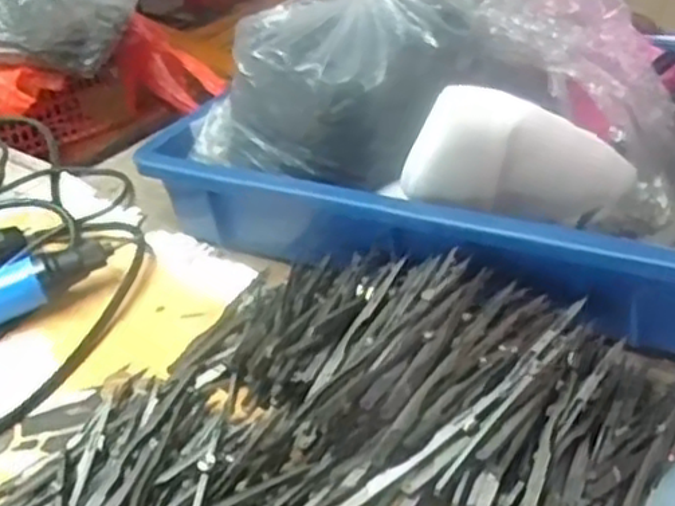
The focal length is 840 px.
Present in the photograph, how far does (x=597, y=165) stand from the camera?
0.482 m

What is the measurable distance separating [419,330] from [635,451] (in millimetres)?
117

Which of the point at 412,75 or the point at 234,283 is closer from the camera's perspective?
the point at 412,75

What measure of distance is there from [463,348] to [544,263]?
0.067 meters

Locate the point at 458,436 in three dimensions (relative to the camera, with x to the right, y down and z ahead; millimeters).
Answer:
(57, 84, 404)

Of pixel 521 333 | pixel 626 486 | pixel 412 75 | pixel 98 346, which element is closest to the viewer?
pixel 626 486

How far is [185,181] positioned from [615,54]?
296 millimetres

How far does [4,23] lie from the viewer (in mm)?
879

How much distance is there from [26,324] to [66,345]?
0.109ft

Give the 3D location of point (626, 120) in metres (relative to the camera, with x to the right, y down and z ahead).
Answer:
(0.179, -0.082, 0.511)

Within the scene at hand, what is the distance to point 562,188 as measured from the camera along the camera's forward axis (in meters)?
0.490

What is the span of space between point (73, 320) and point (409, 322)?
0.261 metres

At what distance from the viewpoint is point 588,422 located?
1.364 feet

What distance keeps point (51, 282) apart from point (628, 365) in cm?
36.9

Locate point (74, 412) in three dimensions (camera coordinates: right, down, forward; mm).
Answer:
(-152, 91, 513)

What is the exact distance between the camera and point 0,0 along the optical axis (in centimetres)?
87.3

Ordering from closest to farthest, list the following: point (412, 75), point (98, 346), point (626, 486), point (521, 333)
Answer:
point (626, 486), point (521, 333), point (412, 75), point (98, 346)

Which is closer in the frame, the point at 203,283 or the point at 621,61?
the point at 621,61

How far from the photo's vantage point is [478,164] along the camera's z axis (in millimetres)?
465

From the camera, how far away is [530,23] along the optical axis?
0.535 meters

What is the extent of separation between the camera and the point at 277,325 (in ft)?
1.567

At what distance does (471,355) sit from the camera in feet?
1.423

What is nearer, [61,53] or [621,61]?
[621,61]
